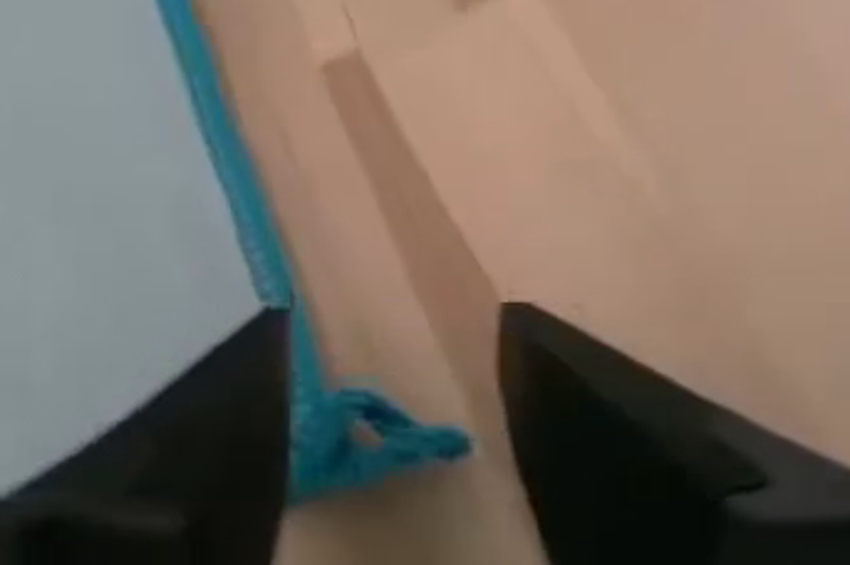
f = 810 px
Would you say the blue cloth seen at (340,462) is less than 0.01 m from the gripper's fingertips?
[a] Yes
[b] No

b

